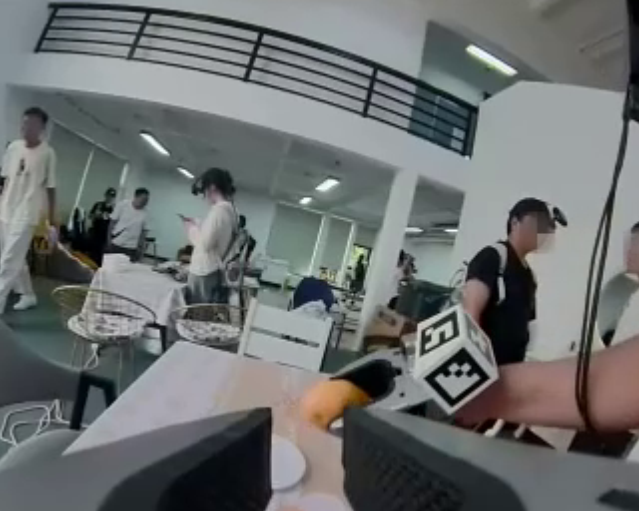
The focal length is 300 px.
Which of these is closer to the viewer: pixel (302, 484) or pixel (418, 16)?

pixel (302, 484)

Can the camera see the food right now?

yes

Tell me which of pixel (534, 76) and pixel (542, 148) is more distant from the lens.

pixel (534, 76)

